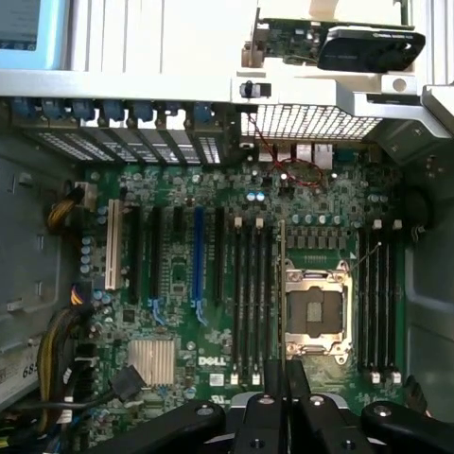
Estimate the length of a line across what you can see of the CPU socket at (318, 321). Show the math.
Real size: about 8.3 cm
Opposite edges: (318, 270), (318, 354)
Apparent size = 354 - 270 = 84 px
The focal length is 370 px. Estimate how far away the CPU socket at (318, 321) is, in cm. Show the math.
Distance from the camera = focal length * real size / apparent size = 370 * 8.3 / 84 = 36.6 cm
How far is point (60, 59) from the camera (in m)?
0.360
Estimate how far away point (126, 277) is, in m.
0.366
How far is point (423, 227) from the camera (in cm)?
34.5
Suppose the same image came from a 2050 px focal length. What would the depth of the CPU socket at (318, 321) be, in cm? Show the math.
Distance from the camera = focal length * real size / apparent size = 2050 * 8.3 / 84 = 202.6 cm
